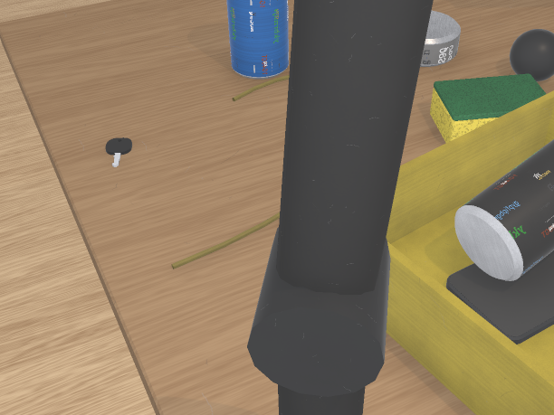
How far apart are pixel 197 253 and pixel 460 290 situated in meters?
0.21

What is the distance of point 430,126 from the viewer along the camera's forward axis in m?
0.72

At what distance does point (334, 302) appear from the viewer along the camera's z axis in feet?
0.90

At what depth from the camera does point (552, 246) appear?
0.51m

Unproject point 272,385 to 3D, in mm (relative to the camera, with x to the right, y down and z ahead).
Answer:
(-3, 120, 484)

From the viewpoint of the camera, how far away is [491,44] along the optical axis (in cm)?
85.4

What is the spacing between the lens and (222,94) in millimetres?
777

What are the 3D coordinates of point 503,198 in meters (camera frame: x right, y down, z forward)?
(0.162, -0.006, 0.506)

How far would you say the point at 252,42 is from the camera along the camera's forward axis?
0.77m

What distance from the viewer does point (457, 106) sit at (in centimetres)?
67.7

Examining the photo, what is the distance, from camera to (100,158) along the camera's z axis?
0.69 m

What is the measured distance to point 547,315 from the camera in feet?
1.67

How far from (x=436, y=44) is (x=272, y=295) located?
0.58 m

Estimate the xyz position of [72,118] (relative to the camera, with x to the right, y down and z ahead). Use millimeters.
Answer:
(-211, -92, 745)
